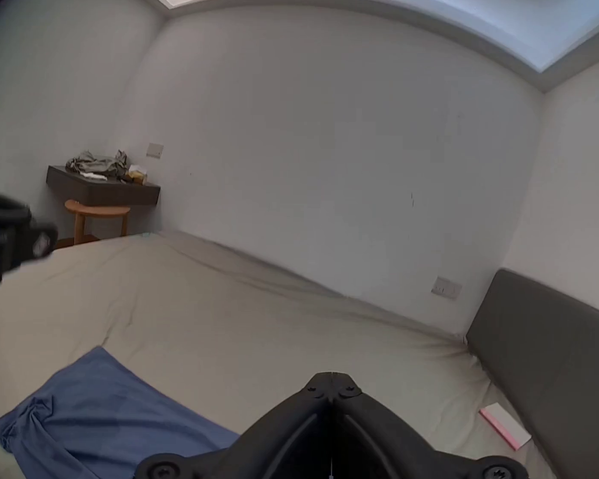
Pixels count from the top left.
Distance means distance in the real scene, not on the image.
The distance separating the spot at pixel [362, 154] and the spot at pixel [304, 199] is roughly 0.41 m.
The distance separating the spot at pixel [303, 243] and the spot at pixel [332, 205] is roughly 0.27 m.
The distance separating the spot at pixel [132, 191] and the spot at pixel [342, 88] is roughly 1.44 m.
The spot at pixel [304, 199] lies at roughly 1.37 m from the camera.
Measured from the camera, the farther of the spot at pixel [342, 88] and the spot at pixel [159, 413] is the spot at pixel [342, 88].
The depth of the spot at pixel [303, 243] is 1.39 m.
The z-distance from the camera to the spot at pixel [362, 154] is 1.27 m.
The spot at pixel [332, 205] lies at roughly 1.33 m from the camera.
